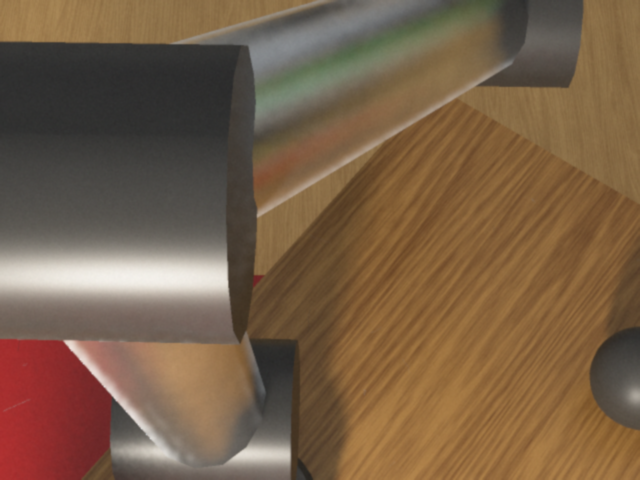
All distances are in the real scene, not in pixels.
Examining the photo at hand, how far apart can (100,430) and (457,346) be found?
0.694ft

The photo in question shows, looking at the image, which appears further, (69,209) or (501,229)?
(501,229)

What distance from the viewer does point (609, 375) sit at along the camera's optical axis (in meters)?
0.601

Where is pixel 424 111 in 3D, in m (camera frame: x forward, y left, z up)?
(0.374, -0.035, 0.043)

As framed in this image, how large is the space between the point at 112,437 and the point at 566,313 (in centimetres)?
32.8

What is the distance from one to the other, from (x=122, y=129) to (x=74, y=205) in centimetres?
1.7

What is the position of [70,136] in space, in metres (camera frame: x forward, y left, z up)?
(0.213, 0.047, 0.020)

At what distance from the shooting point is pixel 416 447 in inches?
24.84

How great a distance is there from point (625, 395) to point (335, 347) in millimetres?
167

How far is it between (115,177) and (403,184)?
0.515 metres

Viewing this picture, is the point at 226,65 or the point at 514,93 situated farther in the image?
the point at 514,93

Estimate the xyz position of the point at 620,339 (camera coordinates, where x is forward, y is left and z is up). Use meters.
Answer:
(0.608, -0.162, -0.054)

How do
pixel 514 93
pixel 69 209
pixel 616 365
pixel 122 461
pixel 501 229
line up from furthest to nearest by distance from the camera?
1. pixel 514 93
2. pixel 501 229
3. pixel 616 365
4. pixel 122 461
5. pixel 69 209

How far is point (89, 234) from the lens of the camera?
0.214 m

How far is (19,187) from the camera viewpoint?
21.3cm

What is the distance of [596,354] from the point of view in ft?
2.030

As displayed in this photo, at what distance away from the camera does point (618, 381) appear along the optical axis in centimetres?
59.7

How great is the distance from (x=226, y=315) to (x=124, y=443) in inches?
9.00

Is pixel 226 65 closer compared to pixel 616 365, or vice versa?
pixel 226 65

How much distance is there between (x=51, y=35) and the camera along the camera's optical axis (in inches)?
65.69

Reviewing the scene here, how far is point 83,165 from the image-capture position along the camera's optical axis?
0.698ft

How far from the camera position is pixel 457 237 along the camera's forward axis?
69.8cm

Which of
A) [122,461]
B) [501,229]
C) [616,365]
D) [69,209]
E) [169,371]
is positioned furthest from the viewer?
[501,229]
